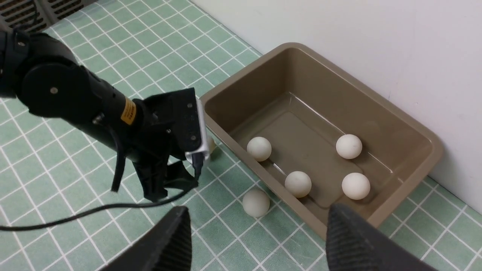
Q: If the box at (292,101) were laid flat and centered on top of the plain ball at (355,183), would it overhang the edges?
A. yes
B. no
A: A
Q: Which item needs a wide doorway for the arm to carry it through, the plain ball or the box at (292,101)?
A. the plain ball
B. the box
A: B
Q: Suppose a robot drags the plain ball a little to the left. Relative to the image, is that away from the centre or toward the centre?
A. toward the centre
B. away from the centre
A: A
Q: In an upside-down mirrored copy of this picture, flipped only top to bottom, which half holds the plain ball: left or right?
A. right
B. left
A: A
